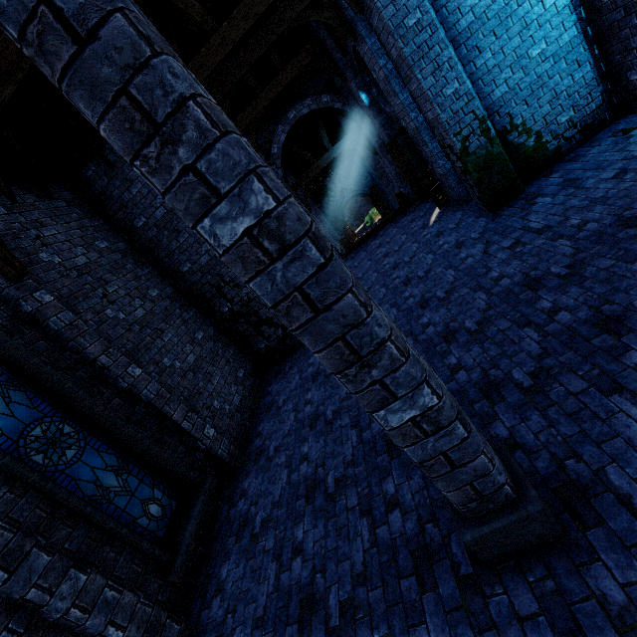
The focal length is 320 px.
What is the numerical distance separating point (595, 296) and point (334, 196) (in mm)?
22772

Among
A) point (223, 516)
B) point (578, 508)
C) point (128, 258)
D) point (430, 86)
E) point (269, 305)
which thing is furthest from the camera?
point (128, 258)

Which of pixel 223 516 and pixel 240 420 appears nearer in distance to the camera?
pixel 223 516

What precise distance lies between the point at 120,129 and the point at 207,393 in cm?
671

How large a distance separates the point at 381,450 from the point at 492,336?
2358mm

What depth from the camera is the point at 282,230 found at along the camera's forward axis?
1698 mm

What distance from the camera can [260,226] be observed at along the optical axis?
5.54 ft

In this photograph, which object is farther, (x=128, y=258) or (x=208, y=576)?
(x=128, y=258)

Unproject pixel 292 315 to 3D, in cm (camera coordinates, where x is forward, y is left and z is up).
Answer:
(190, 16, 2)

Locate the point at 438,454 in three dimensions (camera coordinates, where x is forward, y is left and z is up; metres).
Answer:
(2.34, -0.88, -1.00)

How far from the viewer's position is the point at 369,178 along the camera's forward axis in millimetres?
24250

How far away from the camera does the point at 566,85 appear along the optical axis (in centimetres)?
697

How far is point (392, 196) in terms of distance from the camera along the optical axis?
2167cm

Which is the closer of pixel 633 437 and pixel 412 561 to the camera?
pixel 633 437

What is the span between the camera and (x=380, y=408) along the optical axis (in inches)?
85.7

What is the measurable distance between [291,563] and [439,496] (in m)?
2.18

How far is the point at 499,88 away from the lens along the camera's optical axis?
7008mm

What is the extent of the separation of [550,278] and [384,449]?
3631 mm

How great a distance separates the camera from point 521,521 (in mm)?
2480

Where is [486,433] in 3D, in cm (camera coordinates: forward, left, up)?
(371, -195, -134)

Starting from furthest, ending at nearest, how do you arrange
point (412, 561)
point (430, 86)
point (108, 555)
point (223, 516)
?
point (430, 86), point (223, 516), point (108, 555), point (412, 561)

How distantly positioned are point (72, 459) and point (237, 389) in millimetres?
3934

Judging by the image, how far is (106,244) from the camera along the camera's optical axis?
7707mm
